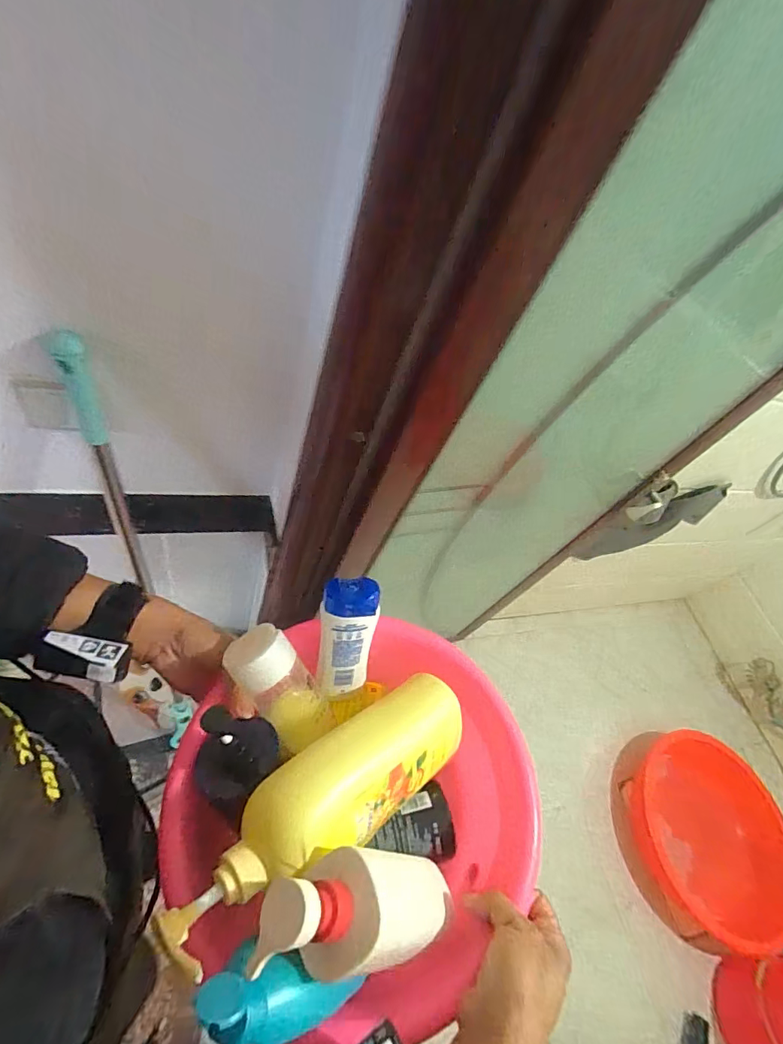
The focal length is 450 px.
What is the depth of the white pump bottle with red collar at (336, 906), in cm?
32.4
